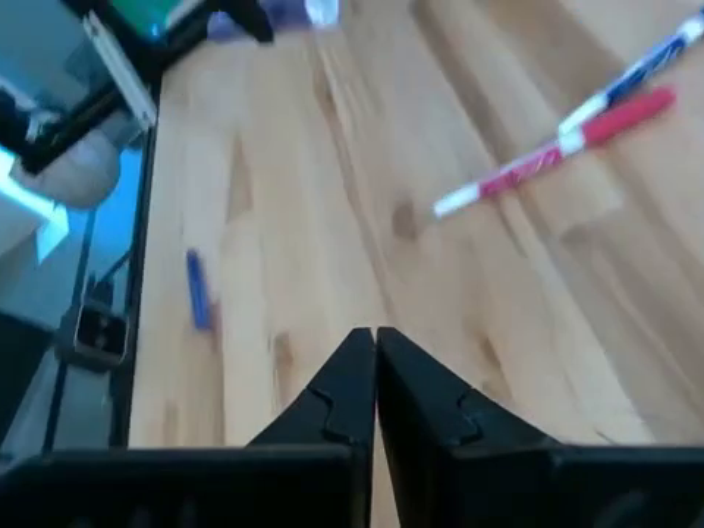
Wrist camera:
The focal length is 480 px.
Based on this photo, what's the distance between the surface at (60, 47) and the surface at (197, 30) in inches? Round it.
38in

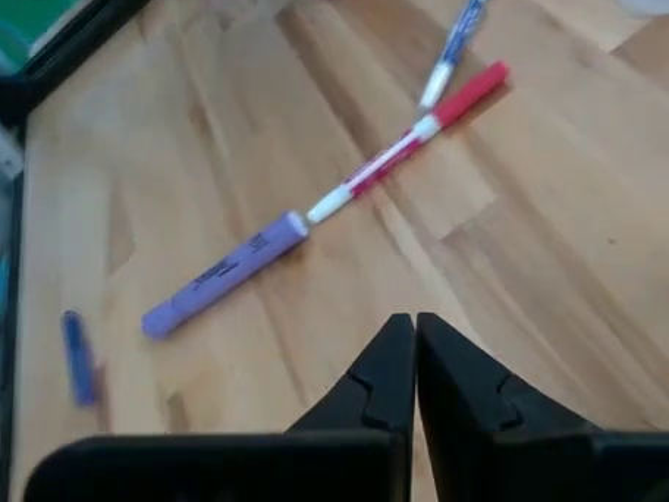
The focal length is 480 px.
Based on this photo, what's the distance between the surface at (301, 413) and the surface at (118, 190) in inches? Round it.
11in

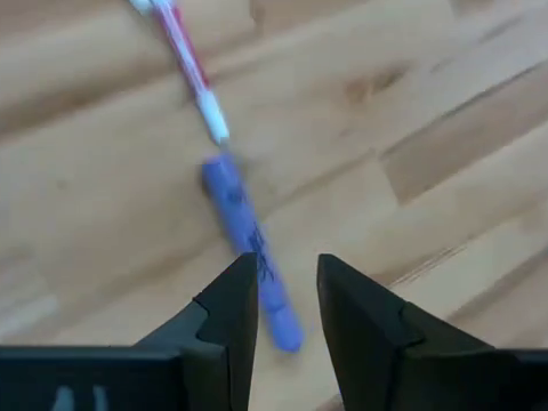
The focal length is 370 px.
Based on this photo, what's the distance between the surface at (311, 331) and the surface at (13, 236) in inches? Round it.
7in

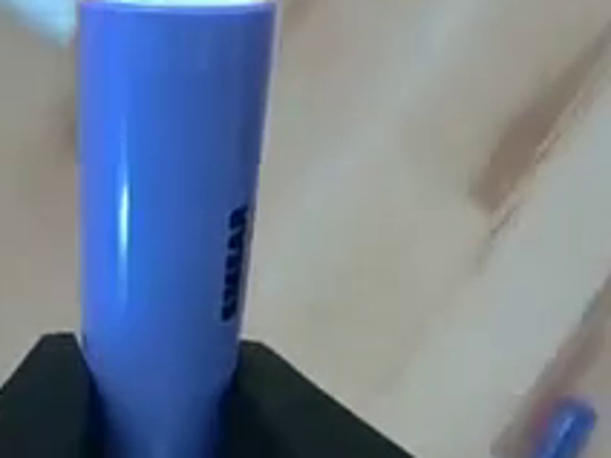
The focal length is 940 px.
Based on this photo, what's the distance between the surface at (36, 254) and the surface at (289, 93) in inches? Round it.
3in

